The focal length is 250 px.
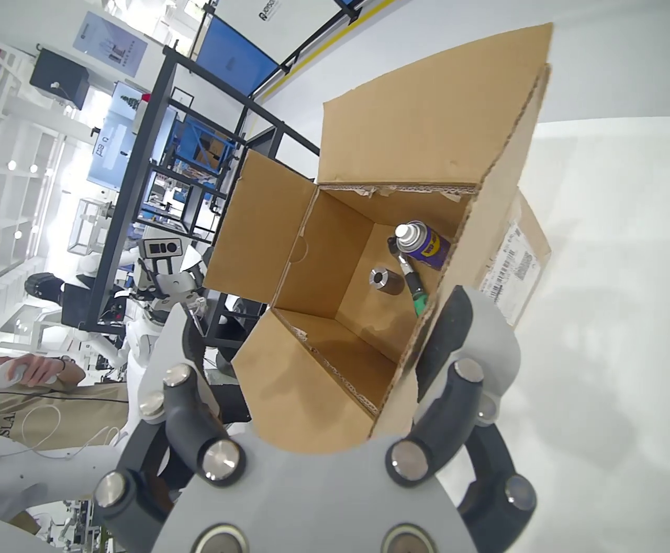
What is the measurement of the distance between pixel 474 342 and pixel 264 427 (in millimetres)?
303

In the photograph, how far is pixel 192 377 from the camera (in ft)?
0.25

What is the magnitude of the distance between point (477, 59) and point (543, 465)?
15.99 inches

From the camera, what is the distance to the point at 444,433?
6.2 centimetres

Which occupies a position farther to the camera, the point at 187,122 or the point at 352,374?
the point at 187,122

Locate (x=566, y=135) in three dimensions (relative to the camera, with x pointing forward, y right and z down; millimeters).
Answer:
(294, 302, -174)

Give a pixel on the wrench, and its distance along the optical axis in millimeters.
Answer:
[385,280], 392 millimeters

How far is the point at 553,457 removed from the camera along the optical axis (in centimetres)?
24.1

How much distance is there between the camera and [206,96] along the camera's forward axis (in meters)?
3.15

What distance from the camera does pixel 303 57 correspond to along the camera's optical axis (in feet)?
9.21

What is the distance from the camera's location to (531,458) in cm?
25.5

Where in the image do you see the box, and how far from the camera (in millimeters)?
(419,130), 265 millimeters

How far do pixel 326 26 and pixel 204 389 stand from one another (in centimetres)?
338.7

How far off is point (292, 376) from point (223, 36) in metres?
3.94

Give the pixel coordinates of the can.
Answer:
(431, 249)

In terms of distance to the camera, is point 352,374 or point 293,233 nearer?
point 352,374

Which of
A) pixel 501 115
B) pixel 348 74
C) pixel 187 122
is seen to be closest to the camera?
pixel 501 115

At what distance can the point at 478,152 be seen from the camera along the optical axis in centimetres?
21.7

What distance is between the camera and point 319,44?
8.473 feet

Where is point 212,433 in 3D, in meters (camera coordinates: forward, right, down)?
(0.064, -0.030, 0.042)
